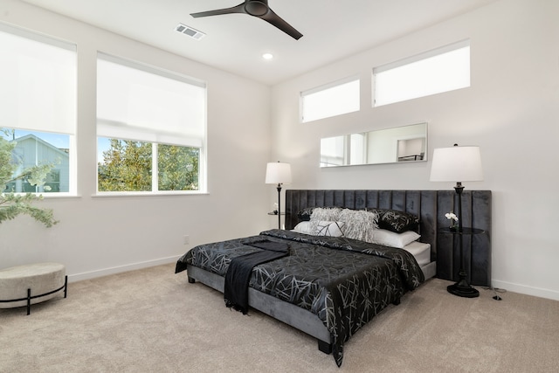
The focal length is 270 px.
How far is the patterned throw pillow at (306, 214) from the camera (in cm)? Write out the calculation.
Edges: (299, 220), (314, 207)
Real span ≈ 31.0 cm
Apparent span = √((314 − 299)² + (220 − 207)²) = 20 px
Distance = focal length × real span ÷ apparent span = 270 × 31.0 ÷ 20 = 418.5 cm
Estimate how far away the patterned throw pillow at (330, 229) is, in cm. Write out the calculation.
Edges: (316, 227), (343, 229)
Real span ≈ 35.1 cm
Apparent span = √((343 − 316)² + (229 − 227)²) = 27 px
Distance = focal length × real span ÷ apparent span = 270 × 35.1 ÷ 27 = 351.0 cm
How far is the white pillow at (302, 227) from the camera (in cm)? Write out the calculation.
Edges: (293, 229), (310, 229)
Real span ≈ 25.9 cm
Apparent span = 310 − 293 = 17 px
Distance = focal length × real span ÷ apparent span = 270 × 25.9 ÷ 17 = 411.4 cm
